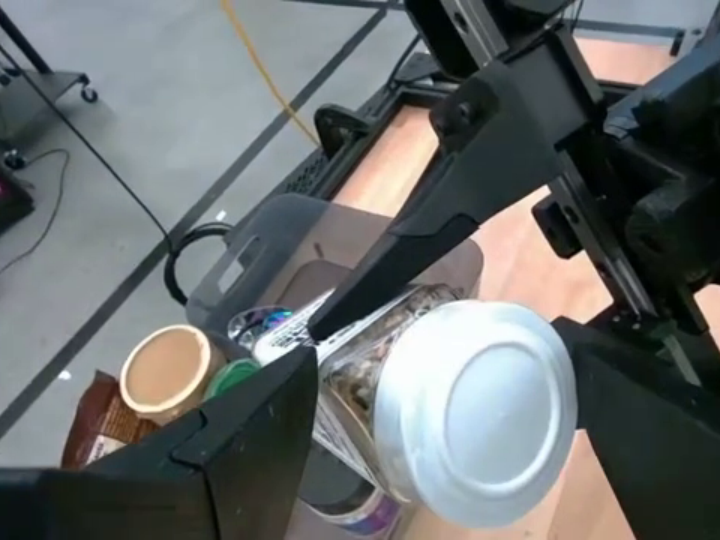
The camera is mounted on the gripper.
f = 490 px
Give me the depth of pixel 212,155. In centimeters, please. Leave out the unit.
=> 210.3
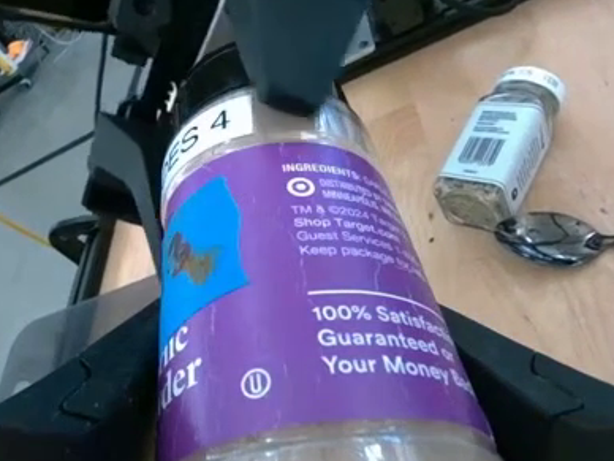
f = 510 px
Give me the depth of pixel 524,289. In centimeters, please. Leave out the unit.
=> 32.2
